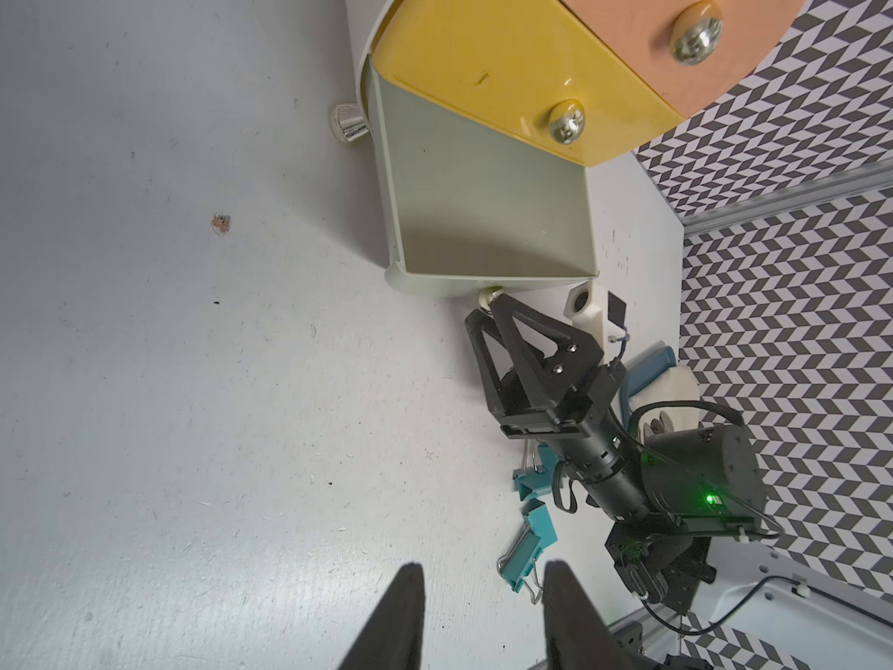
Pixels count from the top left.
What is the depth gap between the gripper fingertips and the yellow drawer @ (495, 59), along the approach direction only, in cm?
Roughly 17.4 centimetres
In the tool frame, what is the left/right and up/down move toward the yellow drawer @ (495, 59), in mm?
Right by 15 millimetres / up by 130 millimetres
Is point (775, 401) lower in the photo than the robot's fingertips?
No
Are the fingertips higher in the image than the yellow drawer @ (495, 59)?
No
